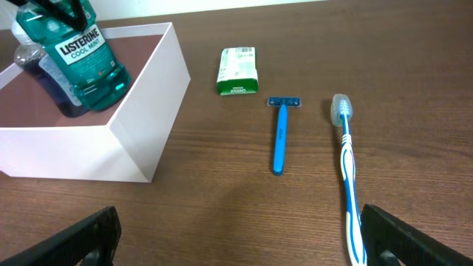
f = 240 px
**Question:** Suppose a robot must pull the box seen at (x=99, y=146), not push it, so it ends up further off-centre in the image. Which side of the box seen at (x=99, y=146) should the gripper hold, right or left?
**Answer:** left

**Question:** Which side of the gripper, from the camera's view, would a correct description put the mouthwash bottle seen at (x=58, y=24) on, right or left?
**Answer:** left

